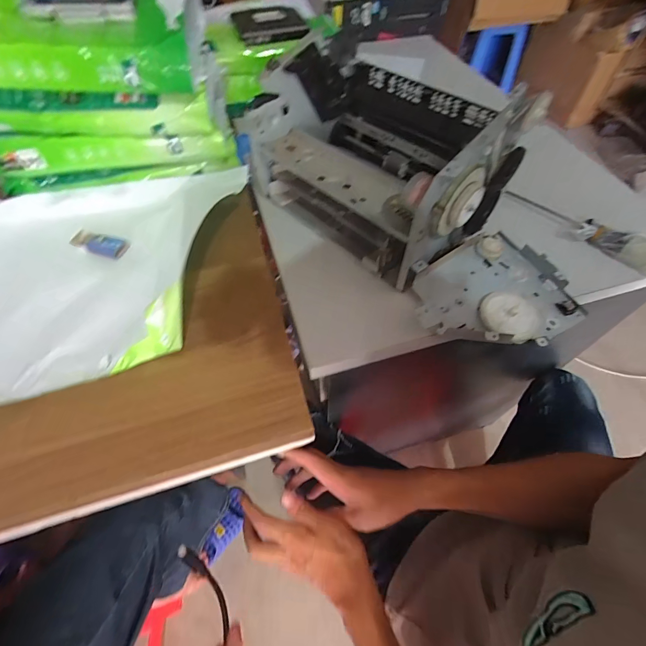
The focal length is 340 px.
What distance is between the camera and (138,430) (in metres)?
0.357

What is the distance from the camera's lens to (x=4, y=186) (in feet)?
1.737

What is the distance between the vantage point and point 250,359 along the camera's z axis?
0.396 metres

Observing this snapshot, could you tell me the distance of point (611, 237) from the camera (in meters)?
0.483

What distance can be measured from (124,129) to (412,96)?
0.409m

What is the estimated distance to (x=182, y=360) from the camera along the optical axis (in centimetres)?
39.6

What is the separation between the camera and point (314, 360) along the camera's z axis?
1.321 ft

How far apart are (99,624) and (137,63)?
27.68 inches

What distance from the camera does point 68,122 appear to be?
18.13 inches

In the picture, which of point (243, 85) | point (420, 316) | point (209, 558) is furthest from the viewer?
point (209, 558)

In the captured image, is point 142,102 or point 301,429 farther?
point 142,102

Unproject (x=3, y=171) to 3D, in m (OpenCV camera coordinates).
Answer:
(-0.461, -0.218, 0.496)

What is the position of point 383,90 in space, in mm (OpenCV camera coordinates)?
(91, -352, 519)

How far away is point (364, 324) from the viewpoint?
1.421ft

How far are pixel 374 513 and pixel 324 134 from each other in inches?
22.04

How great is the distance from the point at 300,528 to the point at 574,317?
41.5 centimetres

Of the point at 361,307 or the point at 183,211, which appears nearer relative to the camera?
the point at 361,307

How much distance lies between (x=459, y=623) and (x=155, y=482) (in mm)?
343

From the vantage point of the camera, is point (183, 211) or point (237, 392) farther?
point (183, 211)

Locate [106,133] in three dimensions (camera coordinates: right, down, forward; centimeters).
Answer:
(-30.1, -26.4, 47.8)

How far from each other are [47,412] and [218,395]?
17.9 cm

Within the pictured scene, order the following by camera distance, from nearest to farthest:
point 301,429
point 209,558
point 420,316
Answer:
1. point 301,429
2. point 420,316
3. point 209,558

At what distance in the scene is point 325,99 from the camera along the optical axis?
1.750 feet
